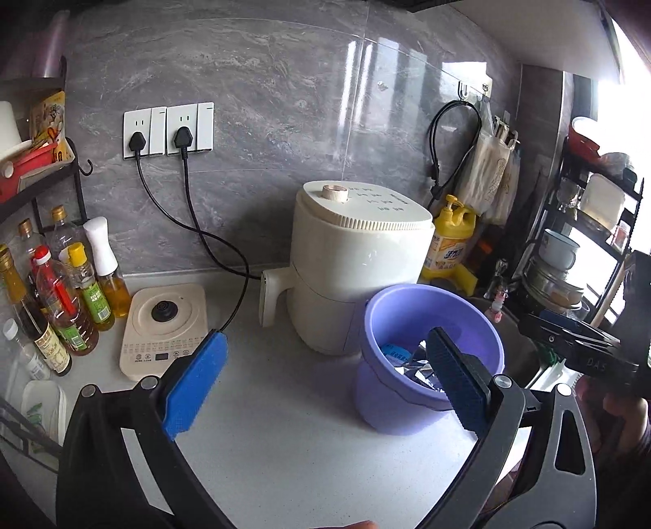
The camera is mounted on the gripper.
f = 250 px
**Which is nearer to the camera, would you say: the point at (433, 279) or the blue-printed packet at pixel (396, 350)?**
blue-printed packet at pixel (396, 350)

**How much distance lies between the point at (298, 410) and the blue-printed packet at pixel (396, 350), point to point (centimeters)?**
17.1

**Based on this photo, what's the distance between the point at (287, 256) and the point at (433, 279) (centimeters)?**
39.3

